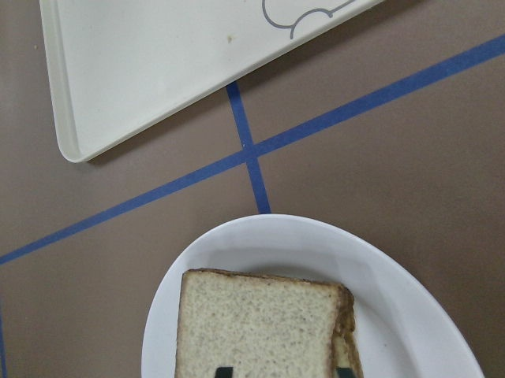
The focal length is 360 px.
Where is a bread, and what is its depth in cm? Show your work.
Position in the image: (260, 324)
Edge pixels: (178, 323), (354, 323)
Size in the image = 354 - 178 = 176 px
True size ≈ 11.2 cm
Depth = focal length · true size / size in the image = 360 · 11.2 / 176 = 22.9 cm
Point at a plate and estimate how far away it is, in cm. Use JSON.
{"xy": [394, 292], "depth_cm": 19.0}
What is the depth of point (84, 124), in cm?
37.9
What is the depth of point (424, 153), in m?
0.213
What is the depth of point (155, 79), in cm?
32.9
